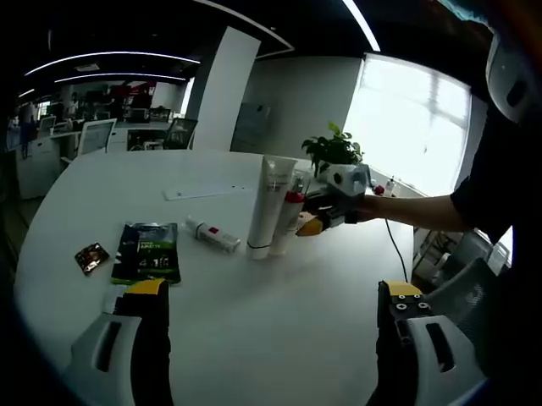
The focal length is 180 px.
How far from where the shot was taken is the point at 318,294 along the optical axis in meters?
0.268

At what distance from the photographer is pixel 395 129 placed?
1834 millimetres

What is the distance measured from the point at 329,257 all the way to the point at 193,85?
11.050ft

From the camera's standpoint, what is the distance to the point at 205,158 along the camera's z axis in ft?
2.773

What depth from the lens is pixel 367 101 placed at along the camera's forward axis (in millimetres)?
2001

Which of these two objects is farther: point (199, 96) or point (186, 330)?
point (199, 96)

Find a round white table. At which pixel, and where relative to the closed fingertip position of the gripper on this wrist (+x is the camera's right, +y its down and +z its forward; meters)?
(254, 330), offset (-0.023, 0.113, 0.062)

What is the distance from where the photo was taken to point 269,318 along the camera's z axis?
0.209 metres

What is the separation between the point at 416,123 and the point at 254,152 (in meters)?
2.910

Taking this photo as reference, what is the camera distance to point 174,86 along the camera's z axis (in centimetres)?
391.5

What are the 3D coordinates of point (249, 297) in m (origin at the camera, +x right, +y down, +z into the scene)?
(-0.037, 0.139, 0.235)

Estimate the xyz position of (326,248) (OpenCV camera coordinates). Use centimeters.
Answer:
(12.4, 10.9, 40.6)

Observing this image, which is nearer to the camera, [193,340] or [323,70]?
[193,340]

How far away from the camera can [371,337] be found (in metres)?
0.190

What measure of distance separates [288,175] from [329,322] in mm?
236

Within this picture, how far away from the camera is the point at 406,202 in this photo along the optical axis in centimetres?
31.4

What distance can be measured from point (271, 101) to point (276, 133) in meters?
0.689

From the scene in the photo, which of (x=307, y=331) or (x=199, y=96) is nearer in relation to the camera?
(x=307, y=331)
